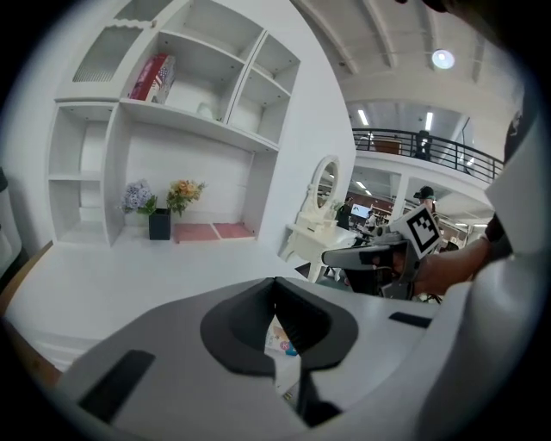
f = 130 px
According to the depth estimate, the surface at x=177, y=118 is 363 millimetres from the camera.
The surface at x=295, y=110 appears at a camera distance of 882 millimetres.
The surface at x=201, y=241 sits 554 millimetres from the camera.
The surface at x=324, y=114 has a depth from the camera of 1109 millimetres.
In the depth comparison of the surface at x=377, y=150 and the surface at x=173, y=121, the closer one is the surface at x=173, y=121.
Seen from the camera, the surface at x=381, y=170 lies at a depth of 3162 millimetres.
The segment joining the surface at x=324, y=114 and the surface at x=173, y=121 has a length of 1381 millimetres.
